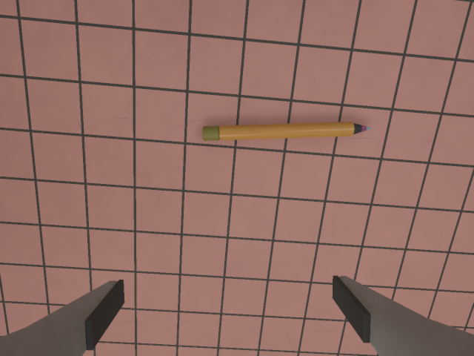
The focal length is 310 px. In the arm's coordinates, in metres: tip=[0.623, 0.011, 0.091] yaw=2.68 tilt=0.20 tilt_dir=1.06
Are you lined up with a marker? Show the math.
Marker: pixel (281, 130)
Spot straight below the gripper: (229, 181)
Error right in the image ≈ 0.044 m
Error up in the image ≈ 0.048 m
Image right, in the arm's axes = (cos(yaw), sin(yaw)) = (cos(2.68), sin(2.68)) = (-0.895, 0.445)
Image up, in the arm's axes = (-sin(yaw), cos(yaw)) = (-0.445, -0.895)
Move = error right * image right + error up * image up = 0.044 * (-0.895, 0.445) + 0.048 * (-0.445, -0.895) = (-0.061, -0.023) m
Target = tip + move = (0.623, 0.011) + (-0.061, -0.023) = (0.562, -0.012) m
Distance to move = sqrt((-0.061)^2 + (-0.023)^2) = 0.065 m
Lined up (within 0.02 m)? 0.065 >= 0.02, so no
